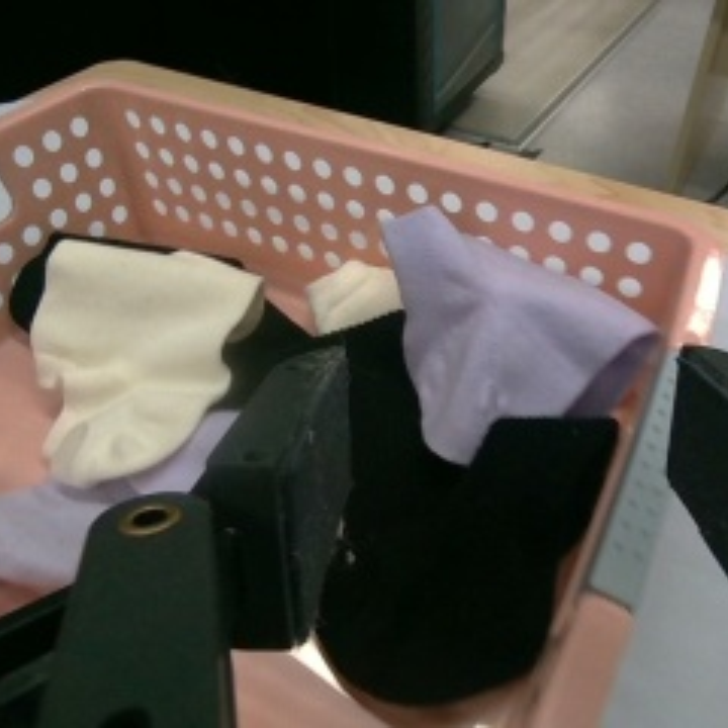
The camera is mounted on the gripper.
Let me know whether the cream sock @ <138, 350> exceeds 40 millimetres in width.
yep
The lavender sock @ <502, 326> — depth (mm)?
215 millimetres
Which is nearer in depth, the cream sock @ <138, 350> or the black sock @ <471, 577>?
the black sock
